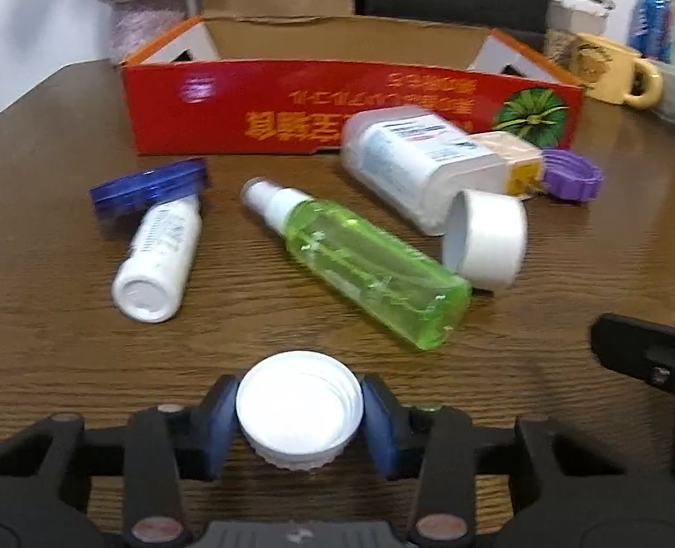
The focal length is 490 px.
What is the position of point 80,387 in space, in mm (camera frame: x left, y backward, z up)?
(99, -167, -45)

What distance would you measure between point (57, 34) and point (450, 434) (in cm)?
78.2

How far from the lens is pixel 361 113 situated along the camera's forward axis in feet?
0.931

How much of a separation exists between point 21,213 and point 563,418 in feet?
1.052

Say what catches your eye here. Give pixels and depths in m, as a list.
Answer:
- green spray bottle [370,263]: 0.197 m
- blue lid [148,188]: 0.219 m
- small white bottle [161,259]: 0.190 m
- white jar [409,158]: 0.249 m
- white tape roll [487,240]: 0.197 m
- white screw cap [299,413]: 0.139 m

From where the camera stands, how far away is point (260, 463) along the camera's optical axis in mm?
150

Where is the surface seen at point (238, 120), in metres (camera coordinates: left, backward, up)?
(0.066, -0.313, 0.104)

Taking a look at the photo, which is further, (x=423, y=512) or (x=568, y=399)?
(x=568, y=399)

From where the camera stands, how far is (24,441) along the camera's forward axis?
7.7 cm

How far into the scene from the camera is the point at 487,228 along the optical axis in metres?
0.197

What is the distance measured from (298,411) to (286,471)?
26 millimetres

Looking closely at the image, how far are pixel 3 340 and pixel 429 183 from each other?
0.219 metres

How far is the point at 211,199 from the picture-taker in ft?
0.925

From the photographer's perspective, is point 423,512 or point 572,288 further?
point 572,288

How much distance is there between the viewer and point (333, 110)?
31.1cm

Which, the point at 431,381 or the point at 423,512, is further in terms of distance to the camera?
the point at 431,381

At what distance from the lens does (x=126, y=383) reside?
0.561 ft

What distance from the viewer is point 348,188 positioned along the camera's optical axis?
0.982 ft
